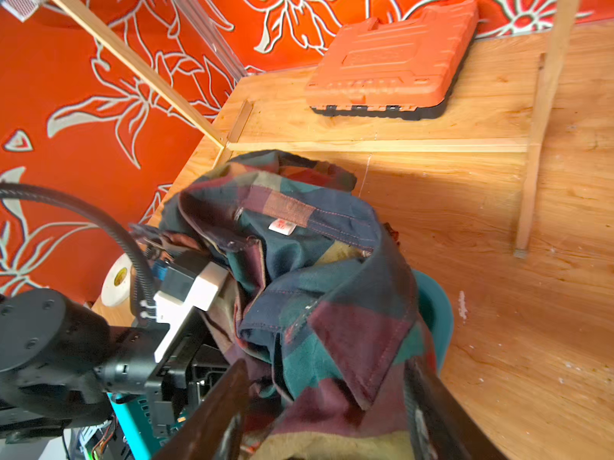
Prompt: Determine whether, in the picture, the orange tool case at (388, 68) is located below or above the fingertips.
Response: Above

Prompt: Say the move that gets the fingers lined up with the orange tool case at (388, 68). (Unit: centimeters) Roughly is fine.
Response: Right 9 cm and up 11 cm

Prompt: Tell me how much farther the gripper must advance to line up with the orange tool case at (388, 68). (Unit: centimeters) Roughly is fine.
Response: 42 cm

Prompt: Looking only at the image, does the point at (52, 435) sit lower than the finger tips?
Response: Yes

